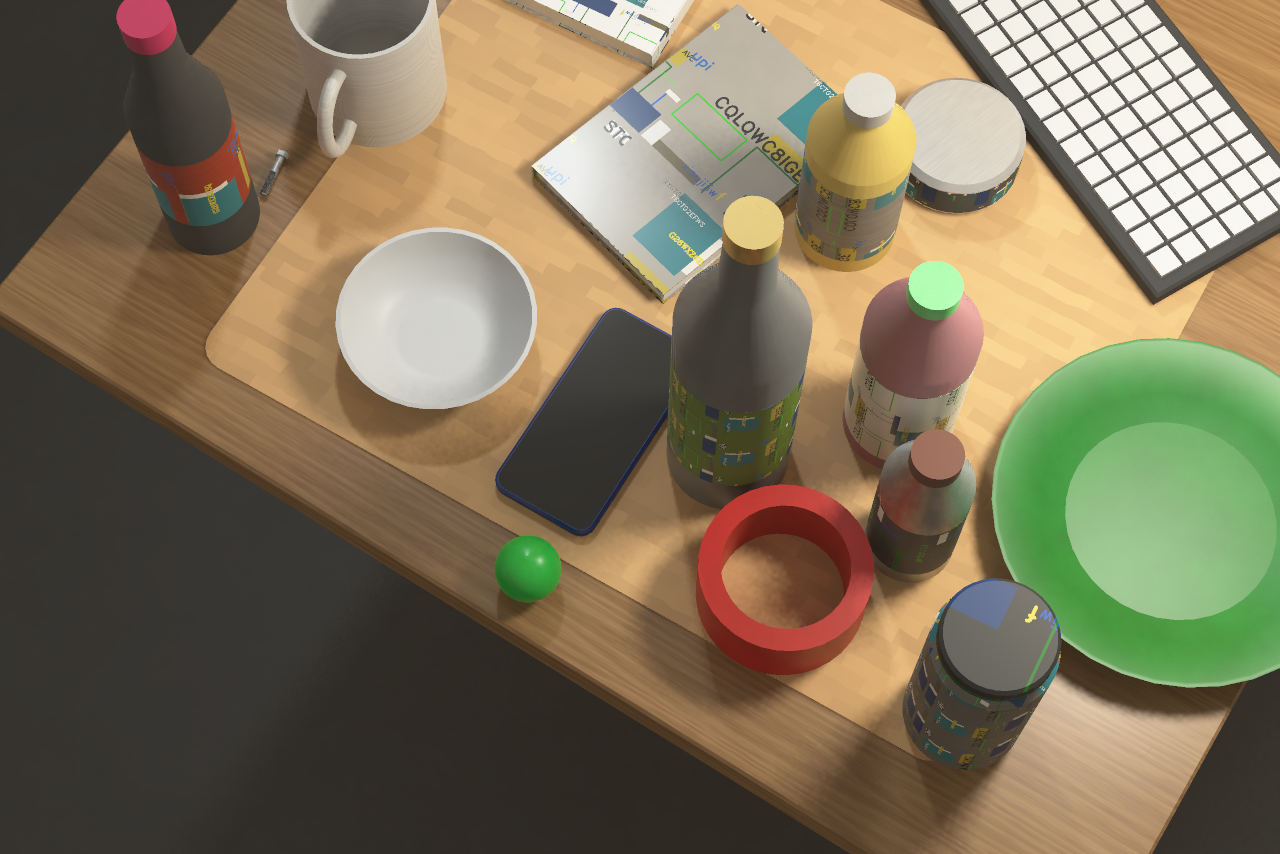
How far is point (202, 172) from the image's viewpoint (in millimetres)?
1363

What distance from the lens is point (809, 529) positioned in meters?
1.366

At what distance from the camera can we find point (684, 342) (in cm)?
122.1

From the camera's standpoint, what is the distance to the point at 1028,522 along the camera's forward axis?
1.373 metres

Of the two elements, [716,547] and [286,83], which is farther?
[286,83]

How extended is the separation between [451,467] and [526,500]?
2.11 inches

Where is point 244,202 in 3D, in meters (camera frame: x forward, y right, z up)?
(1.427, -0.248, 0.141)

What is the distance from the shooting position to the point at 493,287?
143.4 centimetres

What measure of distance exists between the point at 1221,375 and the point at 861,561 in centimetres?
26.8

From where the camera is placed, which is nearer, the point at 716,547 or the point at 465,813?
the point at 716,547

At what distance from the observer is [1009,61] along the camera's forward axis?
4.906 ft

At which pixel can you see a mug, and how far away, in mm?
[373,82], 1414 mm

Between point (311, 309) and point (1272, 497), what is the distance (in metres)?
0.608

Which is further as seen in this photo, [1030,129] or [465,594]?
[1030,129]

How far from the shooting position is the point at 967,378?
4.270ft

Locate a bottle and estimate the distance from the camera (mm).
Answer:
(920, 506), 1275 mm

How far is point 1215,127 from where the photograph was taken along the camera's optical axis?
1480 millimetres

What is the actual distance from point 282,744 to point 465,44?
0.971 meters

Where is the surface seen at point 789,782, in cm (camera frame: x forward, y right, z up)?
(132.6, 8.7, -20.7)
